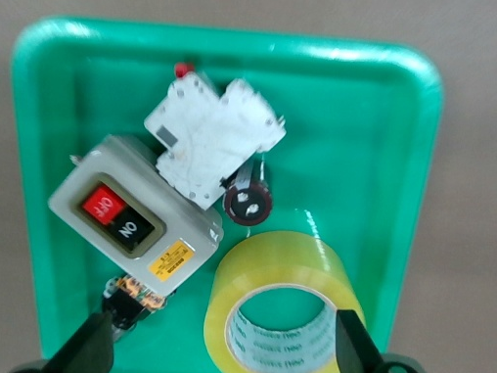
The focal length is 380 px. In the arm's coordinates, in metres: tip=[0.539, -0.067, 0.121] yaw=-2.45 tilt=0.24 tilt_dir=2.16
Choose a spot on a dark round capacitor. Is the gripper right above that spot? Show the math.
Dark round capacitor: pixel (248, 203)
Going straight down, the gripper lands at: (239, 205)
Offset right in the image ~ 0.009 m
Offset up in the image ~ 0.023 m
Image right, in the arm's axes = (cos(yaw), sin(yaw)) = (cos(-2.45), sin(-2.45)) = (-0.770, -0.638)
Image up, in the arm's axes = (-sin(yaw), cos(yaw)) = (0.638, -0.770)
Move = offset right * image right + offset up * image up = 0.009 * (-0.770, -0.638) + 0.023 * (0.638, -0.770) = (0.008, -0.023) m
Target = tip + move = (0.539, -0.067) + (0.008, -0.023) = (0.547, -0.090) m
Distance to move = sqrt(0.008**2 + (-0.023)**2) = 0.024 m
Lined up (within 0.02 m)? 0.024 >= 0.02, so no
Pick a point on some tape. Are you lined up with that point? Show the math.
Tape: pixel (273, 362)
Going straight down, the gripper lands at: (239, 205)
Offset right in the image ~ 0.025 m
Offset up in the image ~ -0.116 m
Image right, in the arm's axes = (cos(yaw), sin(yaw)) = (cos(-2.45), sin(-2.45)) = (-0.770, -0.638)
Image up, in the arm's axes = (-sin(yaw), cos(yaw)) = (0.638, -0.770)
Move = offset right * image right + offset up * image up = 0.025 * (-0.770, -0.638) + (-0.116) * (0.638, -0.770) = (-0.093, 0.073) m
Target = tip + move = (0.539, -0.067) + (-0.093, 0.073) = (0.446, 0.006) m
Distance to move = sqrt((-0.093)**2 + 0.073**2) = 0.118 m
Lined up (within 0.02 m)? 0.118 >= 0.02, so no
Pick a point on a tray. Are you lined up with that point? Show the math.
Tray: pixel (360, 102)
Going straight down, the gripper lands at: (239, 205)
Offset right in the image ~ 0.085 m
Offset up in the image ~ 0.074 m
Image right, in the arm's axes = (cos(yaw), sin(yaw)) = (cos(-2.45), sin(-2.45)) = (-0.770, -0.638)
Image up, in the arm's axes = (-sin(yaw), cos(yaw)) = (0.638, -0.770)
Move = offset right * image right + offset up * image up = 0.085 * (-0.770, -0.638) + 0.074 * (0.638, -0.770) = (-0.018, -0.111) m
Target = tip + move = (0.539, -0.067) + (-0.018, -0.111) = (0.521, -0.178) m
Distance to move = sqrt((-0.018)**2 + (-0.111)**2) = 0.112 m
Lined up (within 0.02 m)? 0.112 >= 0.02, so no
